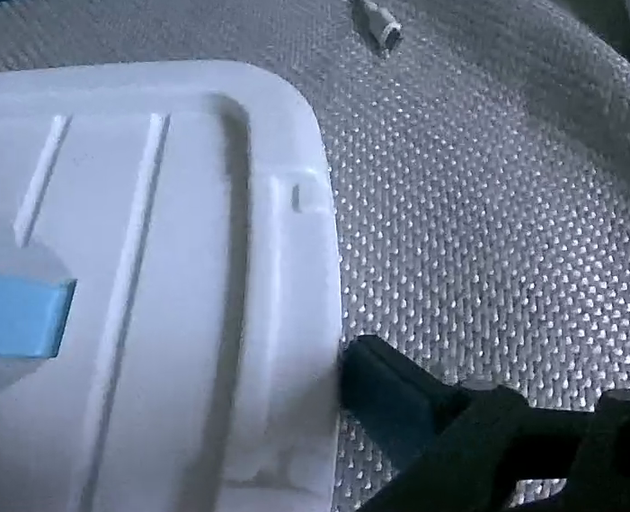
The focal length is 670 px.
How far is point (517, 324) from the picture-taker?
16.8 centimetres

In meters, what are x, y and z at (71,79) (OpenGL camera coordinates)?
(-0.073, 0.053, -0.188)

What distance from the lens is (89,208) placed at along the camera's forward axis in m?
0.166

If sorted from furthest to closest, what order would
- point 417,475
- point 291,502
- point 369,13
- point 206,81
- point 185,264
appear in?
point 369,13
point 206,81
point 185,264
point 291,502
point 417,475

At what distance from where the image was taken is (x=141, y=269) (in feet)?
0.506

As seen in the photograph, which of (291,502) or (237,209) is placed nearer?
(291,502)

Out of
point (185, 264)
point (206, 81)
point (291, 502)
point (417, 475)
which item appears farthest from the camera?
point (206, 81)

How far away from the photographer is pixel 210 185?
6.68 inches

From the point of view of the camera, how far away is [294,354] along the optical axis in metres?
0.135

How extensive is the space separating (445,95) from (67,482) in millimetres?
170

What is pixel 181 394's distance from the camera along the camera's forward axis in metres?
0.137

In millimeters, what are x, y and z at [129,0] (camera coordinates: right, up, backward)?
(-77, 111, -267)

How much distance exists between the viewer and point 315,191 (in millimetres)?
162

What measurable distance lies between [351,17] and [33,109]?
0.131 metres

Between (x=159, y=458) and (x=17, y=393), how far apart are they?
37 mm

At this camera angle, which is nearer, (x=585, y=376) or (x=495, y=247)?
(x=585, y=376)

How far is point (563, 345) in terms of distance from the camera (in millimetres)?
164

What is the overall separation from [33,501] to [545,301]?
0.435 feet

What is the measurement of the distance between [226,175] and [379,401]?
0.259 feet

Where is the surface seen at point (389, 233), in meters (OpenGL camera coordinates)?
(0.021, 0.006, -0.188)

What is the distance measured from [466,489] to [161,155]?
13.1 centimetres

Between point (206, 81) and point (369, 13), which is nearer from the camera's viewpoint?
point (206, 81)

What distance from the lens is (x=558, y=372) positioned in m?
0.159
